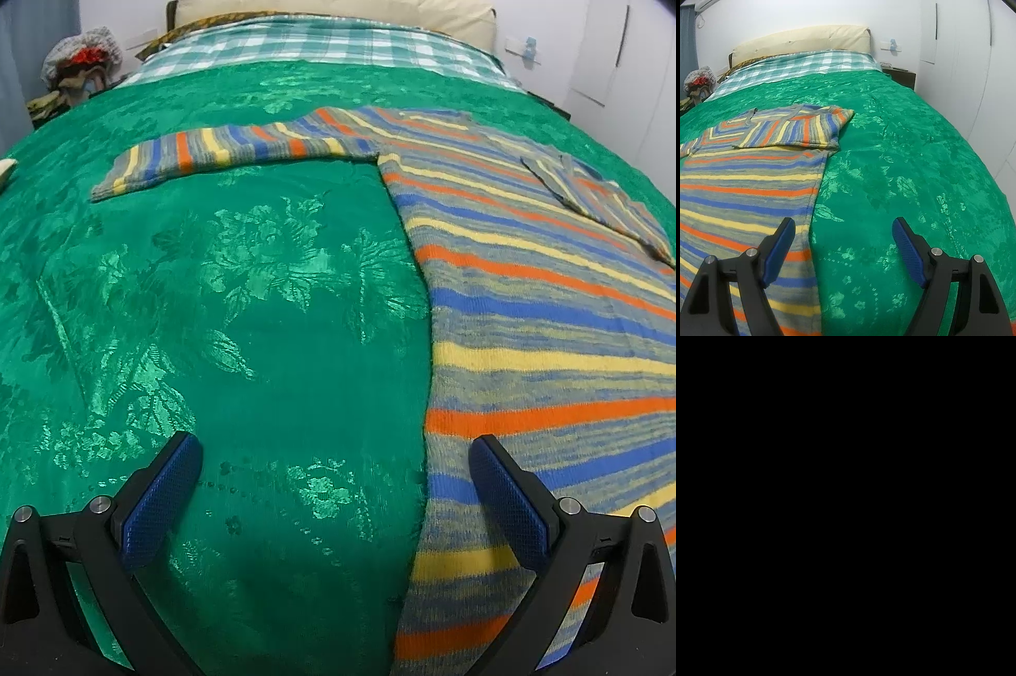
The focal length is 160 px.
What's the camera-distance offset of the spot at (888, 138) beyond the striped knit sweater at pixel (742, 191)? 3 inches
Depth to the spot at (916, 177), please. 8 inches
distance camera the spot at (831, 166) 9 inches
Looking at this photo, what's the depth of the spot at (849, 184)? 8 inches
